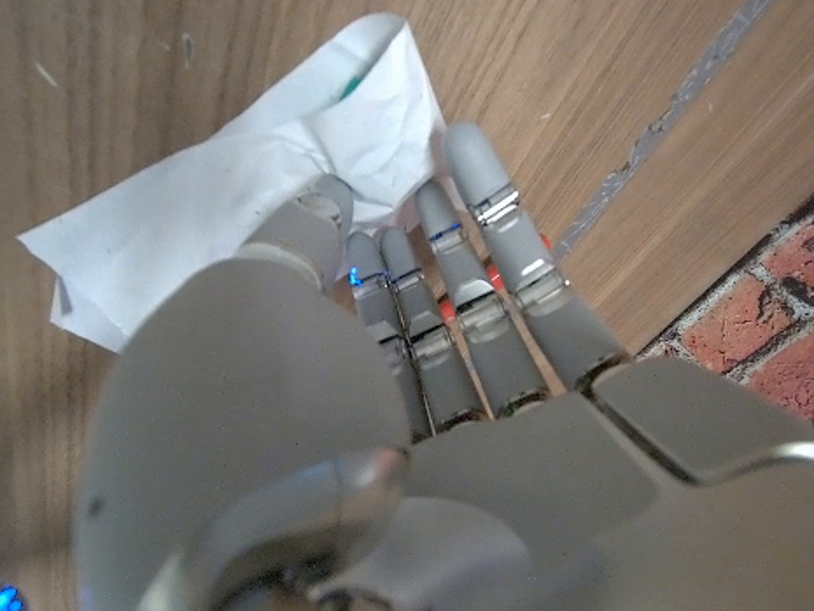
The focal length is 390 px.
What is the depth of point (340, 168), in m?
0.127
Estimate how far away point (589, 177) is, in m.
0.202
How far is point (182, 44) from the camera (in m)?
0.105
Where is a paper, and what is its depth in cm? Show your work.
Position in the image: (193, 237)
Edge pixels: (53, 323), (429, 83)
Apparent size = √((429 - 53)² + (323 - 83)²) = 446 px
Physical size ≈ 15.0 cm
Distance from the camera = focal length · physical size / apparent size = 390 · 15.0 / 446 = 13.1 cm
